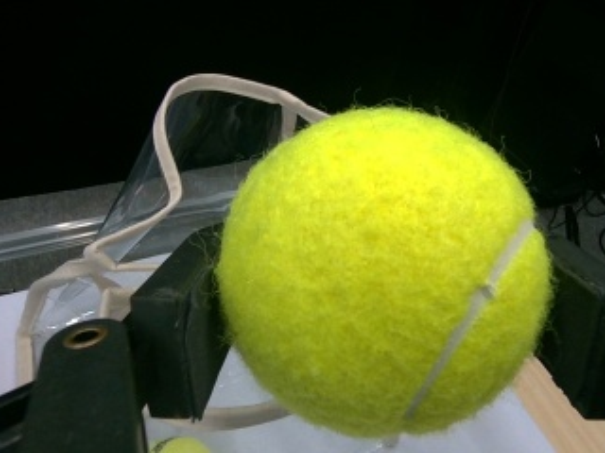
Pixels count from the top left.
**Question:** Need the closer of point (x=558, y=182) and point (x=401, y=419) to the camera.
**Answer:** point (x=401, y=419)

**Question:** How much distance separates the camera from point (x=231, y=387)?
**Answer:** 34.8 centimeters

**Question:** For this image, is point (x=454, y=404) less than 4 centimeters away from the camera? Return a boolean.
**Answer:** false

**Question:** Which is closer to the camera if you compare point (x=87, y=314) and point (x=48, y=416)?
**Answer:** point (x=48, y=416)

